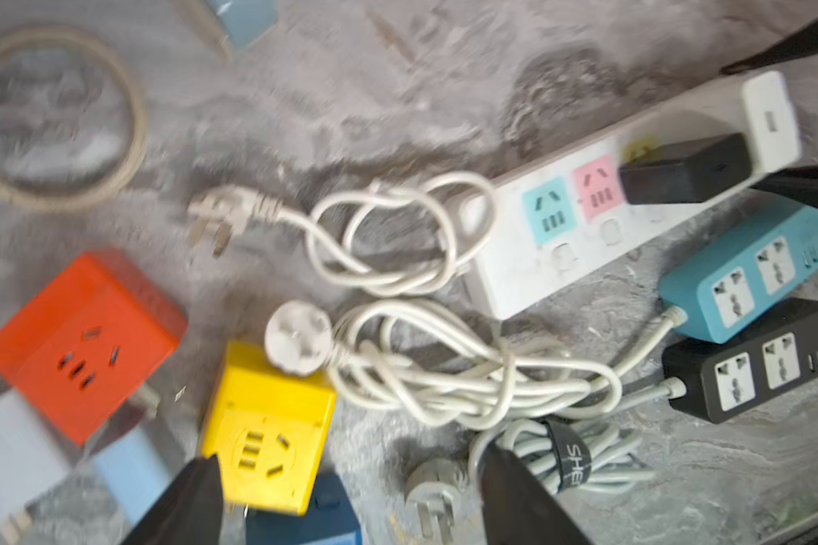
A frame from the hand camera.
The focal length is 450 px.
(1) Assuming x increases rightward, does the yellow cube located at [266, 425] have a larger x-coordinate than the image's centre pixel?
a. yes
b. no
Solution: b
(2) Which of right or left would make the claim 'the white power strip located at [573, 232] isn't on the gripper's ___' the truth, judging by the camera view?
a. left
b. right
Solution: a
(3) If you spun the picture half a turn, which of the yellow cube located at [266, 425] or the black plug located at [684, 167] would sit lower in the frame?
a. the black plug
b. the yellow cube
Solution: a
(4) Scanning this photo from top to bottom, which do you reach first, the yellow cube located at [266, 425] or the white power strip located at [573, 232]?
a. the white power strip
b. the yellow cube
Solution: a
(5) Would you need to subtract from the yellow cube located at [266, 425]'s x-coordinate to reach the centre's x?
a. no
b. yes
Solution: a
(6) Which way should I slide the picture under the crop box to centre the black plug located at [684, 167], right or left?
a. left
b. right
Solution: a
